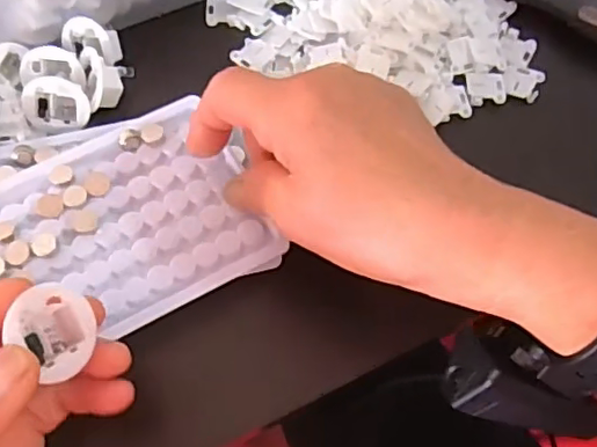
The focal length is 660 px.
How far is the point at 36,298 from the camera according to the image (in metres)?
0.221

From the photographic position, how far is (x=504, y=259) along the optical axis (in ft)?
0.751

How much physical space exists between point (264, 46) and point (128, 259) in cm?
14.2

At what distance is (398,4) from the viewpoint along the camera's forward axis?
1.167ft

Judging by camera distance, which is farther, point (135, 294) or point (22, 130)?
point (22, 130)

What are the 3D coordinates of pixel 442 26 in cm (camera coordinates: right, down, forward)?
(7.7, -10.6, 35.4)

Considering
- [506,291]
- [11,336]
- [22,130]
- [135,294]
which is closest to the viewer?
[11,336]

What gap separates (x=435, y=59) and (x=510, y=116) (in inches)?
2.00

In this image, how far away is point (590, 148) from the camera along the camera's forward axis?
1.163 ft

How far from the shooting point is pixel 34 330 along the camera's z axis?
0.224m

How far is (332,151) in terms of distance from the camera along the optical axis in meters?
0.232

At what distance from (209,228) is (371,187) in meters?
0.101

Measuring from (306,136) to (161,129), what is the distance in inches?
4.44

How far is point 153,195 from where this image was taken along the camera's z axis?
312 mm

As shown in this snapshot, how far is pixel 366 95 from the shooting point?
0.245m

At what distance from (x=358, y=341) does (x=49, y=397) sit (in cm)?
13.6

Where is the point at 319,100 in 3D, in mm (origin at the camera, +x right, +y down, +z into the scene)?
(7, -44, 233)

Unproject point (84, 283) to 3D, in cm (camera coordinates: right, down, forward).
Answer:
(-9.5, 2.6, 29.2)

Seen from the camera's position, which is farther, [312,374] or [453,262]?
[312,374]

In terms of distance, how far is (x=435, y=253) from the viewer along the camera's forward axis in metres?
0.235

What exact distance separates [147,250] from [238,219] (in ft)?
0.144

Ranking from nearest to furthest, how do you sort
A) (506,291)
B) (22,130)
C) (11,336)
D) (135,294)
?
(11,336) < (506,291) < (135,294) < (22,130)

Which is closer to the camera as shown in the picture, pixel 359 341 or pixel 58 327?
pixel 58 327
